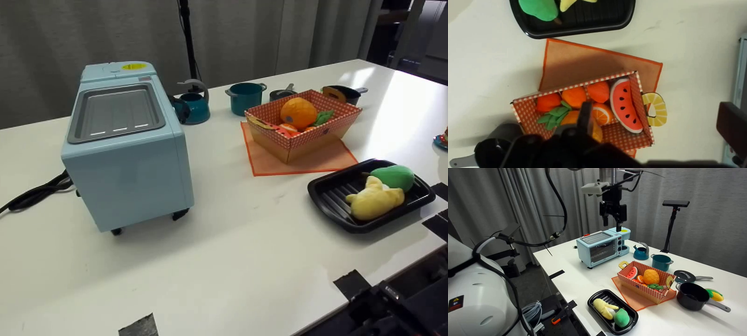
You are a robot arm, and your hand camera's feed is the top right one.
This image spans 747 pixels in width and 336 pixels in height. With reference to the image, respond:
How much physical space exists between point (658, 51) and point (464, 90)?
1.577 ft

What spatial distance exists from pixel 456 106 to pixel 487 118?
0.254ft

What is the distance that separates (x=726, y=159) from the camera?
2.016 feet

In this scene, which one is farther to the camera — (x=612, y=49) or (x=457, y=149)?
(x=457, y=149)

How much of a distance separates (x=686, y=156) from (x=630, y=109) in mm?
263

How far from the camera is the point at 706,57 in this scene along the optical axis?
54.0 centimetres

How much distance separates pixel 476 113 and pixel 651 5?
1.654ft

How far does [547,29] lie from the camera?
51.6cm

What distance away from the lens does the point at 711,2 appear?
1.633 ft

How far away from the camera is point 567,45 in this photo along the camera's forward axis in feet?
1.767

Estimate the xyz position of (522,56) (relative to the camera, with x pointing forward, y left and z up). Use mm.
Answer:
(552, 176, 64)

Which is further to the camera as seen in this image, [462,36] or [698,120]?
[698,120]

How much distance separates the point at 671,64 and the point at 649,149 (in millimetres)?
243

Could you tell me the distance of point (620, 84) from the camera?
1.621 ft

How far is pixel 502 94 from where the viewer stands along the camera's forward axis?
587 millimetres

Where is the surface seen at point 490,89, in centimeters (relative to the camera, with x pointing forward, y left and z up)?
(58.2, 26.2, -1.3)

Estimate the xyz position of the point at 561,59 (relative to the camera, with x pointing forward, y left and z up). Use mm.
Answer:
(550, 84, 58)

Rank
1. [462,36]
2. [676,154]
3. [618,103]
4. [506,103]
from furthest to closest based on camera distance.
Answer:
[676,154], [506,103], [462,36], [618,103]

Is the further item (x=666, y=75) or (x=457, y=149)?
(x=457, y=149)

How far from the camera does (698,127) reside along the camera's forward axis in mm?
606

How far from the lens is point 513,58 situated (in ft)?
1.816

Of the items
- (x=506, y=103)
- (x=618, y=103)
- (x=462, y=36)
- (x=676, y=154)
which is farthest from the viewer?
(x=676, y=154)

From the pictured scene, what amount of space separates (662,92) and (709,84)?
0.386ft
